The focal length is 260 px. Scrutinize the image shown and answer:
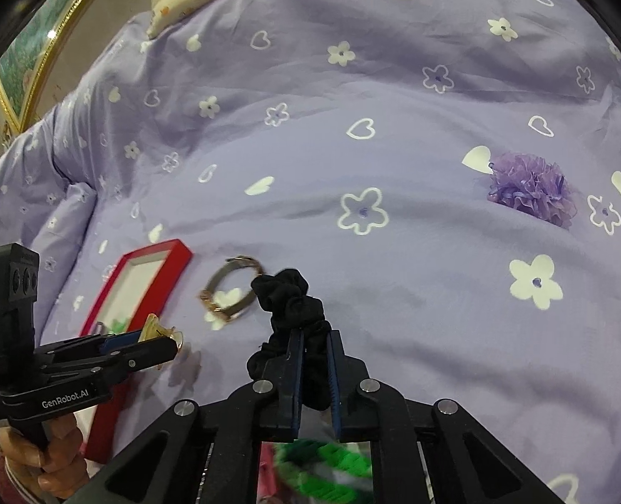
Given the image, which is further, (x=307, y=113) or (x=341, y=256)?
(x=307, y=113)

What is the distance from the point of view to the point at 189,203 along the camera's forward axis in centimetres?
36.1

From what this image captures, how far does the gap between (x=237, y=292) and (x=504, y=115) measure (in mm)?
365

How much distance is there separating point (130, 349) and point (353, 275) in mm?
166

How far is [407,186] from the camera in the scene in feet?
0.66

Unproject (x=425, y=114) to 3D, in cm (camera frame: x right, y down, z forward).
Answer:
(13.7, -16.9, 25.5)

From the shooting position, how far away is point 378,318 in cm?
15.1

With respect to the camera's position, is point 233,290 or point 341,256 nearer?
point 341,256

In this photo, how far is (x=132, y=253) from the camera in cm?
35.3

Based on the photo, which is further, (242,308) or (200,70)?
(200,70)

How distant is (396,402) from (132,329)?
0.26 metres

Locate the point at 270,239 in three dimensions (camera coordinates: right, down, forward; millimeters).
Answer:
(-37, -11, 235)

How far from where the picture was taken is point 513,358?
0.10 m

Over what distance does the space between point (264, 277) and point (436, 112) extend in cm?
27.6

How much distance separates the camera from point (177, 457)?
0.134 ft

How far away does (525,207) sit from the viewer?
0.448 feet

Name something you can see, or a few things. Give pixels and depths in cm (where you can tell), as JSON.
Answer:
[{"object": "black scrunchie", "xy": [290, 301], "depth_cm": 13.5}, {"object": "green band", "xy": [331, 460]}, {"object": "purple ruffled scrunchie", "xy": [532, 189]}]

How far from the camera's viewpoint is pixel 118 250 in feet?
1.38
